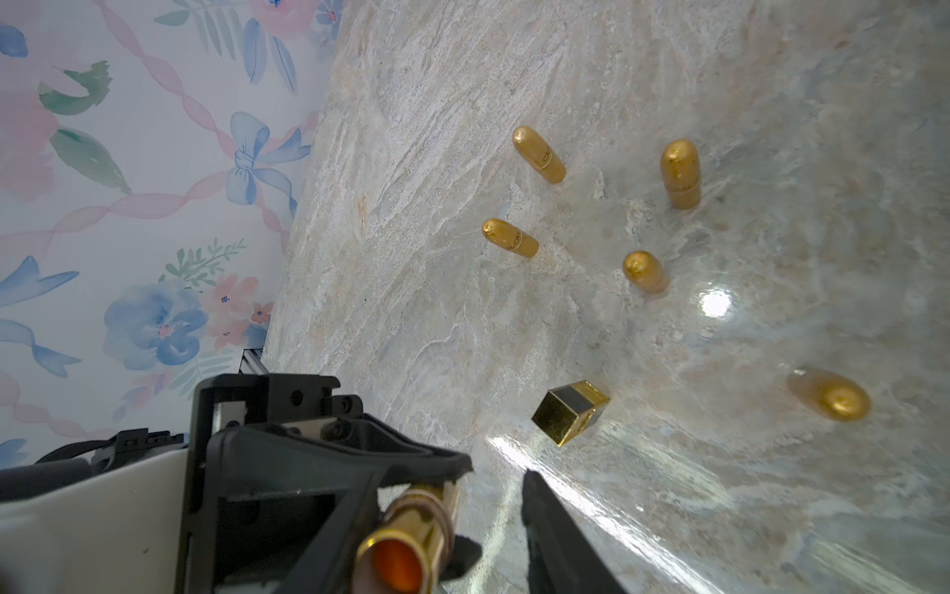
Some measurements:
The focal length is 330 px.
[INFO] the gold square case seen at (570, 411) left/right of gripper: right
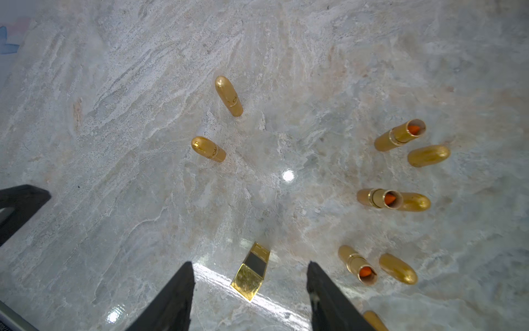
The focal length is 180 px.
[INFO] the opened lipsticks seen at (399, 134) left/right of gripper: right
